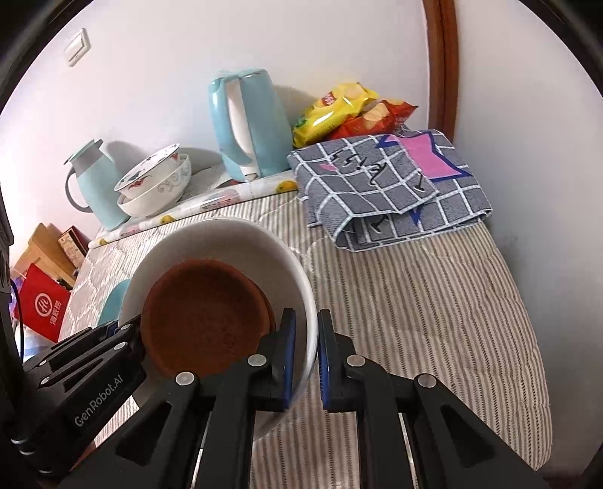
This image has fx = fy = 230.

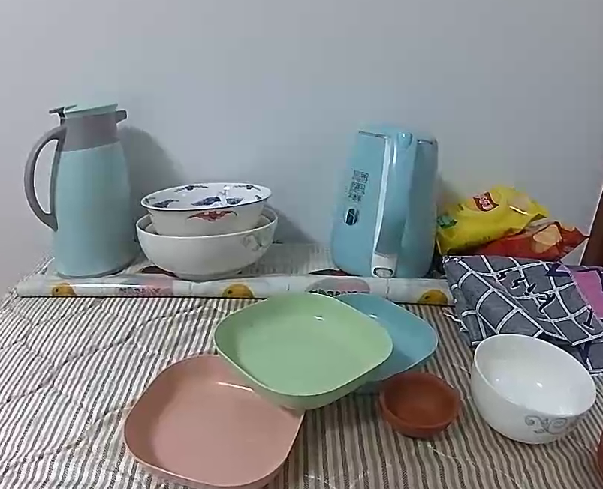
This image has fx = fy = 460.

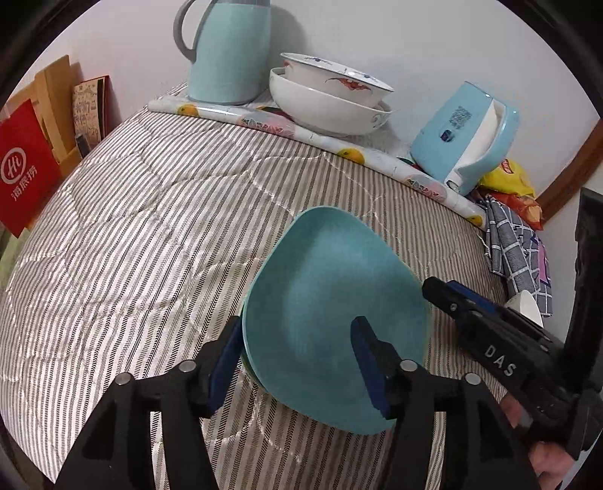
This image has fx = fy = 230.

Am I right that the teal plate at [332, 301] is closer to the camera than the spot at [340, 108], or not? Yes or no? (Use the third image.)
yes
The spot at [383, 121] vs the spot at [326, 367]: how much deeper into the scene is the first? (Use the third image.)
0.126 metres
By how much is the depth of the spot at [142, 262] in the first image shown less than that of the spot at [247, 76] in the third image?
0.149 metres
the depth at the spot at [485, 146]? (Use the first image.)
0.329 metres
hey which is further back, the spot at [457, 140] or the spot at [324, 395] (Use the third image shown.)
the spot at [457, 140]
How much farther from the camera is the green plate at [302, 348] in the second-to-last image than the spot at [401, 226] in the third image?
0.167 metres
